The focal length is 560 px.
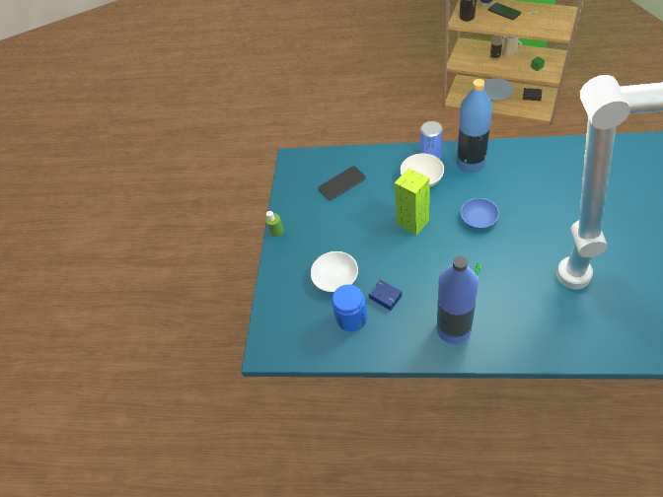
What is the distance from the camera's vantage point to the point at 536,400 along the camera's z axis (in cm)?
214.4

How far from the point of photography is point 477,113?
154.8 cm

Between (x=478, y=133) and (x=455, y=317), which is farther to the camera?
(x=478, y=133)

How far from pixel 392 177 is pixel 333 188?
18.6cm

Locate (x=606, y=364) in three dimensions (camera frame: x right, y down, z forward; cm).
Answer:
(66.0, 27.8, 134.1)

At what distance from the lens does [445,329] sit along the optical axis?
54.31 inches

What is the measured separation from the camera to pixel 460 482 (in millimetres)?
2015

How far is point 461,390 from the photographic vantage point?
2.208 metres

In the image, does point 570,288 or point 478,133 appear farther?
point 478,133

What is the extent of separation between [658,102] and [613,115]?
8.3 cm

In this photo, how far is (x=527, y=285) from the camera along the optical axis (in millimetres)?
1490

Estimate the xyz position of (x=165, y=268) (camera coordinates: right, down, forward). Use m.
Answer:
(-0.802, 0.097, 2.746)

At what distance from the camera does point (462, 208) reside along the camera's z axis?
1625mm

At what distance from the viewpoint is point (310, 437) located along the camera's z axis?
2.182m

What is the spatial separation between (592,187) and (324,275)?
28.94 inches

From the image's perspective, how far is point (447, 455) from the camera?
2.075 m

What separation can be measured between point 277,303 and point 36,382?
1.520 meters

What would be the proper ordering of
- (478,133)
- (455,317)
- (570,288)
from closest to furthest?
(455,317)
(570,288)
(478,133)

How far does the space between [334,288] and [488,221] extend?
0.487m

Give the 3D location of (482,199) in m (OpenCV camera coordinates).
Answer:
(0.442, -0.143, 1.636)

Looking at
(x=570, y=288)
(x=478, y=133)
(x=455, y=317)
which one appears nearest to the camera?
(x=455, y=317)

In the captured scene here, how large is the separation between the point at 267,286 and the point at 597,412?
4.490ft
